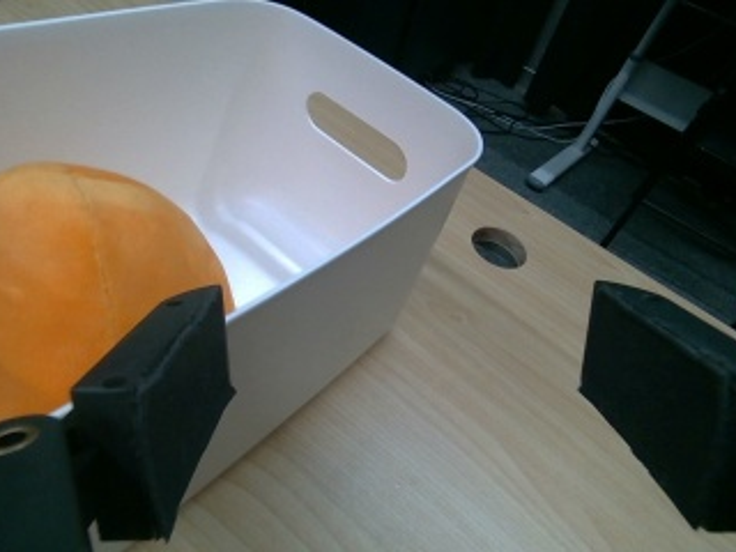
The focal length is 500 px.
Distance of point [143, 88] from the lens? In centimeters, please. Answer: Estimated at 27.5 centimeters.
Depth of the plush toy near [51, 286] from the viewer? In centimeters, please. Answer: Roughly 14.6 centimeters from the viewpoint.
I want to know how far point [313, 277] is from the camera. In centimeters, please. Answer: Somewhere near 16.3 centimeters.
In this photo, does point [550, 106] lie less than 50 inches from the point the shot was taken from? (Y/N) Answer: N.
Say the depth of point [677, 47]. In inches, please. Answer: Point [677, 47] sits about 63.7 inches away.
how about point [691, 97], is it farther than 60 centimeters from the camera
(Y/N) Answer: Y.
